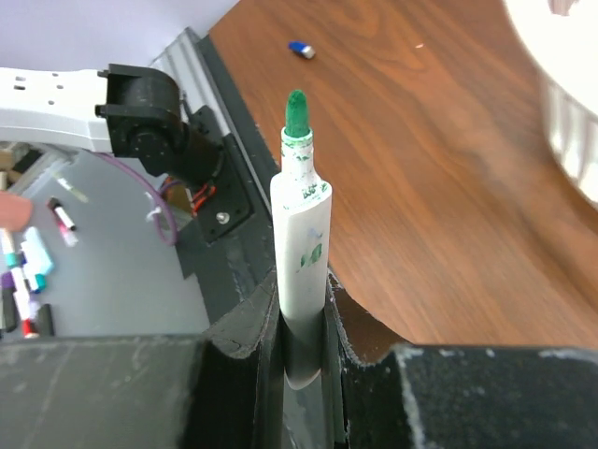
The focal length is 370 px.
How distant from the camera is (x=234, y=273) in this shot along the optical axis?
39.6 centimetres

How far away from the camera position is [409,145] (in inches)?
13.67

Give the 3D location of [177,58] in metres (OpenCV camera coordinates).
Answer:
(-0.210, -0.280, 0.595)

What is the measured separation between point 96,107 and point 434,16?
343mm

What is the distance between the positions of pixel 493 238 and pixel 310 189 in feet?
0.84

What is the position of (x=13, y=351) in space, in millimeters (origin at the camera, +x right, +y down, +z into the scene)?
(-27, 11, 34)

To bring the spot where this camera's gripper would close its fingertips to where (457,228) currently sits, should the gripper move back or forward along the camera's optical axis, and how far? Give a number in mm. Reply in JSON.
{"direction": "forward", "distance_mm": 154}

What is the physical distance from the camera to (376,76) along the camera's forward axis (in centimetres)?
39.1

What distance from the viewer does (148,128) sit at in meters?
0.34

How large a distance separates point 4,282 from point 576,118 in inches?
30.86

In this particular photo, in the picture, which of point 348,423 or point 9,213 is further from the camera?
point 9,213

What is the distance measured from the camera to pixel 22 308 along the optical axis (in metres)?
0.57

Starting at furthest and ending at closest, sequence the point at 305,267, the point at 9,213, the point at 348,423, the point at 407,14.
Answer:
the point at 9,213
the point at 407,14
the point at 305,267
the point at 348,423

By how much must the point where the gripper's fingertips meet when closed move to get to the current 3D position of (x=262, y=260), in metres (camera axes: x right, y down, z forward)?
(-0.045, 0.014, 0.238)

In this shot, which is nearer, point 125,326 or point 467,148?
point 467,148

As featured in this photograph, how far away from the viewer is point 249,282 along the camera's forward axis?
0.39m

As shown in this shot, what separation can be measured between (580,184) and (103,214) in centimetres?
57.9

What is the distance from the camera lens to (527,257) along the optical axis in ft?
0.89

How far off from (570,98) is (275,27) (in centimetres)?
44.6

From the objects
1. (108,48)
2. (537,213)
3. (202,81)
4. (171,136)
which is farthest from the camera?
(108,48)

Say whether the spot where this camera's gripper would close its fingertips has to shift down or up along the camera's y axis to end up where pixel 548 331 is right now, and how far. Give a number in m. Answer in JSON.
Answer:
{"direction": "down", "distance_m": 0.052}

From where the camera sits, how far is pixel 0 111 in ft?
1.00

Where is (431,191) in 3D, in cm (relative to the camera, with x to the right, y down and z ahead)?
(11.0, -3.4, 32.4)

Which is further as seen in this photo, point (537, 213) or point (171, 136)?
point (171, 136)

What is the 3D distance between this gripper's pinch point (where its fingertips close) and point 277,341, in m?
0.06

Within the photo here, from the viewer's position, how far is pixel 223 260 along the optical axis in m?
0.41

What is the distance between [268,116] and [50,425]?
452mm
